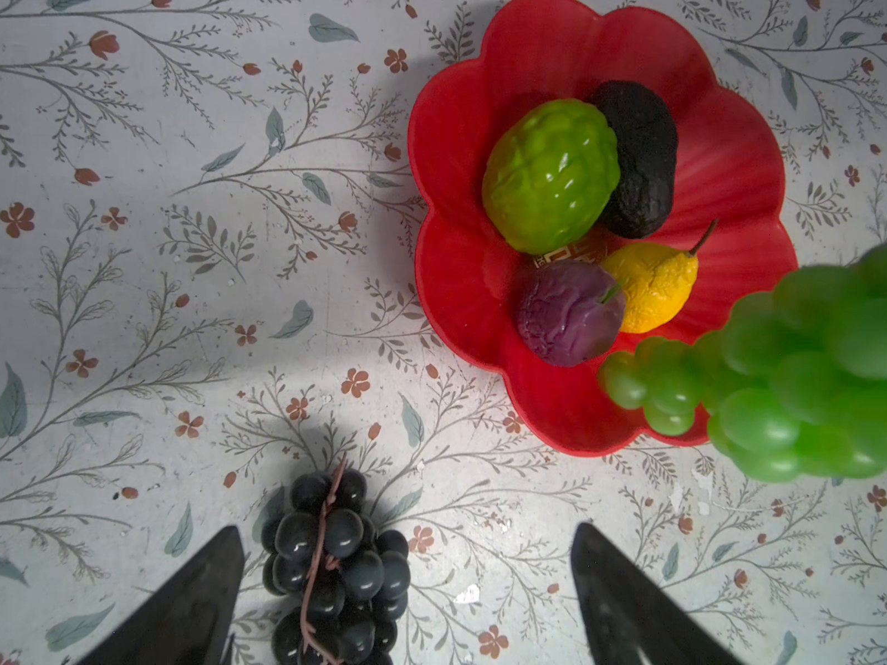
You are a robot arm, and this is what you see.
Operator: is the fruit bowl at x=554, y=49 left of the jaws
[A] No
[B] Yes
Robot: A
Operator: quick one: wrist camera frame, up or down for the fingers to point at the bumpy lime-green fruit at x=550, y=178
[A] up
[B] down
Robot: A
Operator: How far back from the lens is the fruit bowl at x=554, y=49?
[A] 0.125 m
[B] 0.424 m
[C] 0.231 m
Robot: C
